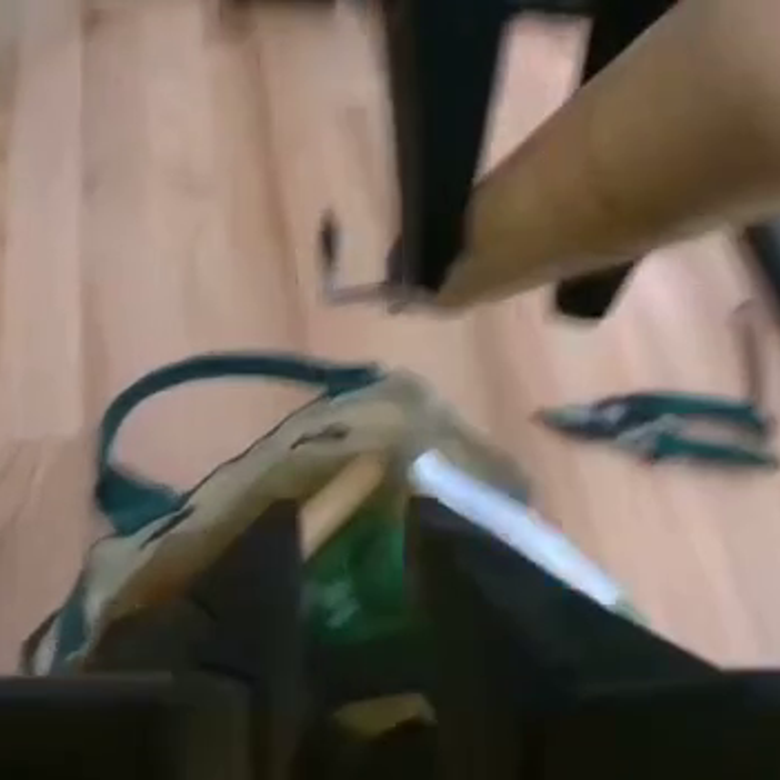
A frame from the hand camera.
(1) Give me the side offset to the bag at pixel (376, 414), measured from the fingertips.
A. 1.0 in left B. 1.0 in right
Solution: B.
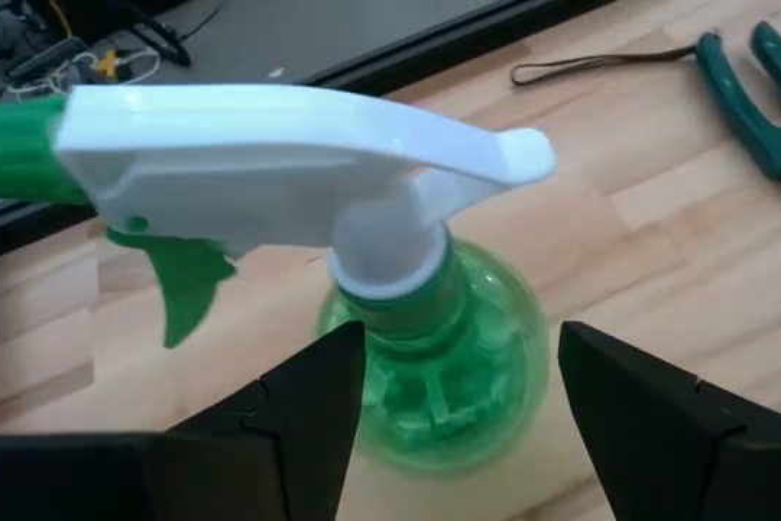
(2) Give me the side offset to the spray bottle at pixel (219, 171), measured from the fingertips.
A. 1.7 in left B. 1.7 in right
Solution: A.
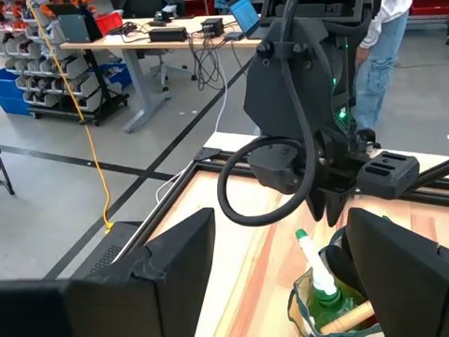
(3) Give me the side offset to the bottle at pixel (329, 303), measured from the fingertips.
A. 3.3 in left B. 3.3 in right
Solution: B.
